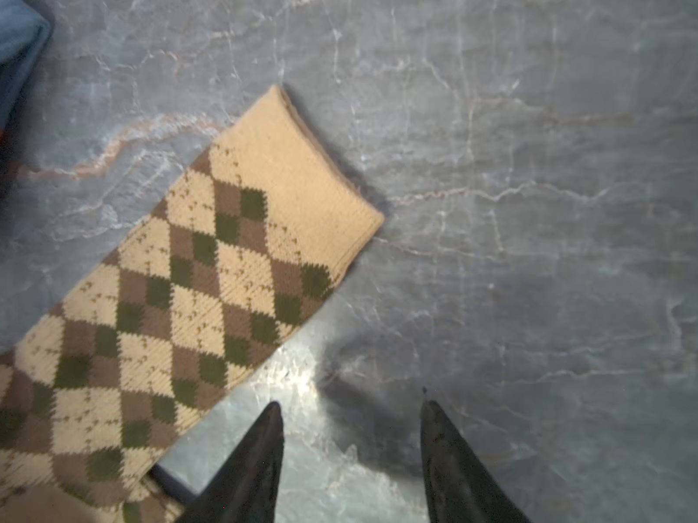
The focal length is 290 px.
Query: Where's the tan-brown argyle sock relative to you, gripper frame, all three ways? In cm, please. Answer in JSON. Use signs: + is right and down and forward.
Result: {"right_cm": -13.4, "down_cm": 3.6, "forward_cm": 2.3}
